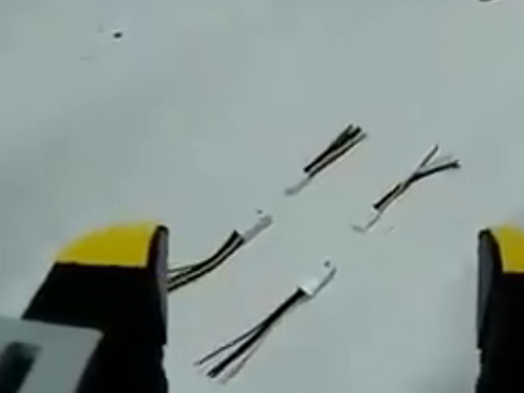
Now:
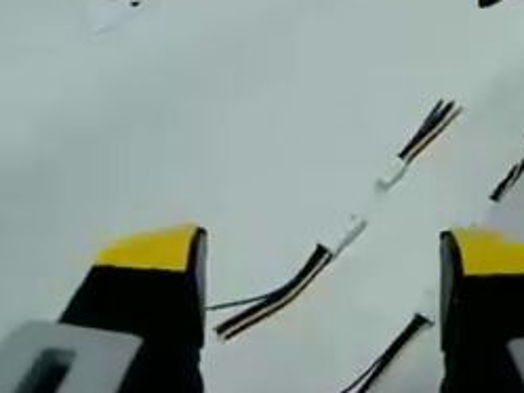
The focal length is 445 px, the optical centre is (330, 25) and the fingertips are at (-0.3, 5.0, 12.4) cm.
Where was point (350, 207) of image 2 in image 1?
[262, 206]
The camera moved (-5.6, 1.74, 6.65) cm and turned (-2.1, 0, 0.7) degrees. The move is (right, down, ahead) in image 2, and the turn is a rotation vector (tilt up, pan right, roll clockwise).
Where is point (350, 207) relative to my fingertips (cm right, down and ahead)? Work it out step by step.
Same point in image 1: (262, 206)
Lens distortion: too large to triangulate
Depth ≈ 22.6 cm
Right of the camera ≈ 1.1 cm
Down from the camera ≈ 9.8 cm
From the fingertips = (right, down, depth) - fingertips = (1.1, 9.8, 22.6) - (-0.3, 5.0, 12.4) = (1.4, 4.8, 10.2) cm
Between the fingers? no
